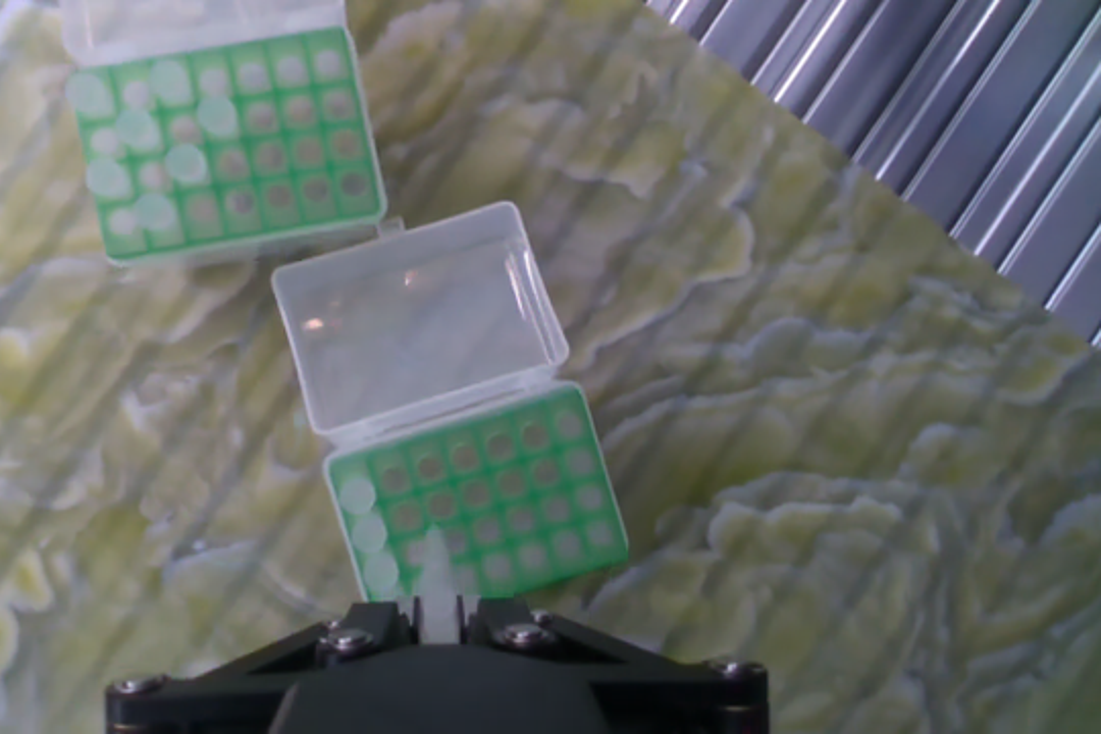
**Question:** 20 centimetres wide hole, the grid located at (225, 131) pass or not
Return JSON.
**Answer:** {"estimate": true}

